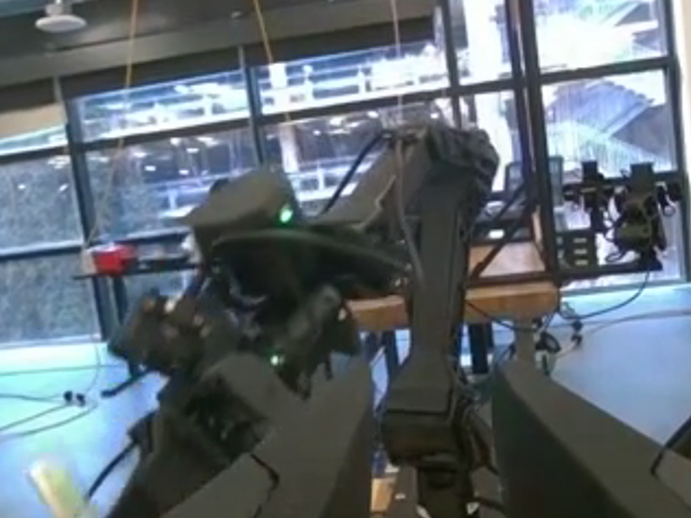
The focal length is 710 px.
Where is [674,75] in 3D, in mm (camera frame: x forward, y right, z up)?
(4147, 1974, 1101)

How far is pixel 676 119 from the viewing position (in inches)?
164.13

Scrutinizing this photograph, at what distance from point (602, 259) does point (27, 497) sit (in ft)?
8.485

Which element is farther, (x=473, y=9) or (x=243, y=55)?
(x=243, y=55)

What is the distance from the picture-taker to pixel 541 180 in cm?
258.6

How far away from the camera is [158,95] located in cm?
482.6

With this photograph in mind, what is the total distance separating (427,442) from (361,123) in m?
4.079

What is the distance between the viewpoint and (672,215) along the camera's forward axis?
2.023m

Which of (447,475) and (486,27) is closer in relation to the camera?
(447,475)

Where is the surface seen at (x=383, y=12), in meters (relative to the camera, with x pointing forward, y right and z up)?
(4.448, 0.244, 1.556)

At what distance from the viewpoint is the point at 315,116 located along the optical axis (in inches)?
181.86

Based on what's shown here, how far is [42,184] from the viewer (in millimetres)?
5025

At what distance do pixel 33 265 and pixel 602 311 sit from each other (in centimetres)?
390.3

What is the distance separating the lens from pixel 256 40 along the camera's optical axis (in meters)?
4.640

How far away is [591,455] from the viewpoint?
2.89 inches

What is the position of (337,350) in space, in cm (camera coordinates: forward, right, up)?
(47.3, -0.5, -6.1)

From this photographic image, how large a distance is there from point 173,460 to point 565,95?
4312 millimetres

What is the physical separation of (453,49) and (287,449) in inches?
174.67

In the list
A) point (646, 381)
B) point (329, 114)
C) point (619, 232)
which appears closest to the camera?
point (619, 232)

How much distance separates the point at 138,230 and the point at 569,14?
3152 millimetres

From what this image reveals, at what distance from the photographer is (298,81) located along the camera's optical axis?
461.4 cm

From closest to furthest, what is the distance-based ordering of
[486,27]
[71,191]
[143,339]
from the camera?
[143,339]
[486,27]
[71,191]

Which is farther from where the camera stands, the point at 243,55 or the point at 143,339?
the point at 243,55
